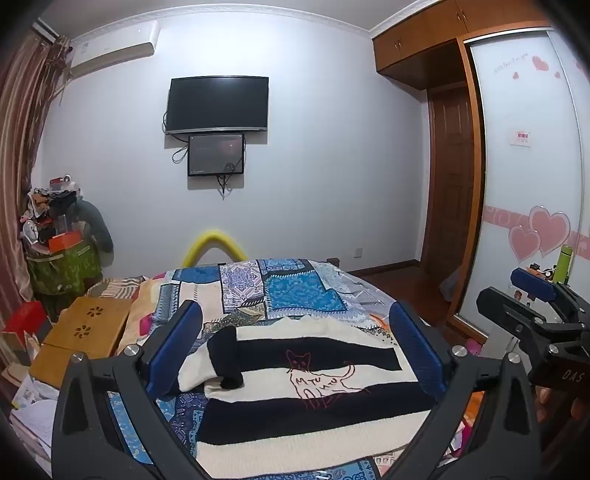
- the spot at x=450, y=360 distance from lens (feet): 0.2
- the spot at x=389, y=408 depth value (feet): 0.8
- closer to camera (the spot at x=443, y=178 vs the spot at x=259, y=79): spot at x=259, y=79
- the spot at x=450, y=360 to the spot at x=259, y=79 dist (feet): 5.9
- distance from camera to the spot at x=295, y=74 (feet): 4.8
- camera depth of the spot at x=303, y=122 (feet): 5.3
